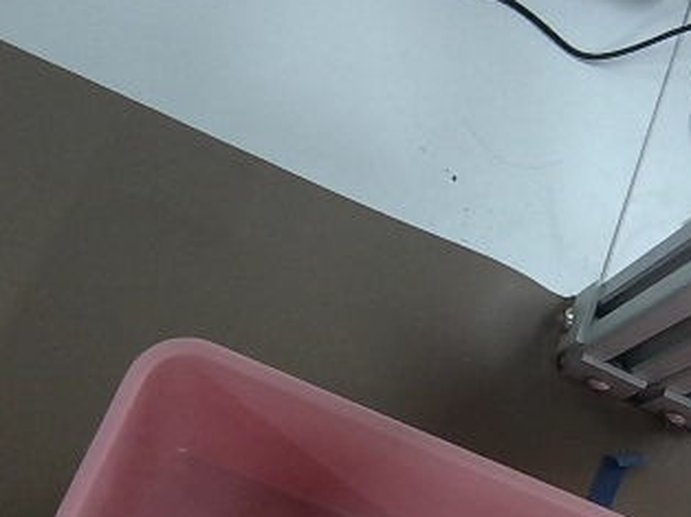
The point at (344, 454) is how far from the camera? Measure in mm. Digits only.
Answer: 282
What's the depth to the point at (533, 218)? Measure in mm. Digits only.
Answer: 518
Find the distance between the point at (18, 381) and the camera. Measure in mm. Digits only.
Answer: 342
